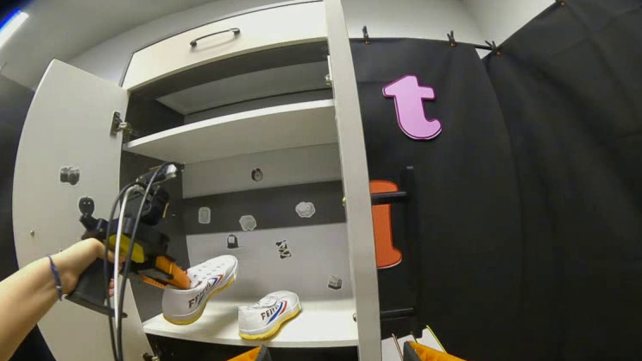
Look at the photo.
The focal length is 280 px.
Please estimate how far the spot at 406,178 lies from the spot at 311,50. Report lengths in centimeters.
47cm
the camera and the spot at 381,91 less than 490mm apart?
no
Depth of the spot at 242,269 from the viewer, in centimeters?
72cm
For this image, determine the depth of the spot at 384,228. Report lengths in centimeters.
87cm
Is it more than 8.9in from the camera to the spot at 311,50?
yes
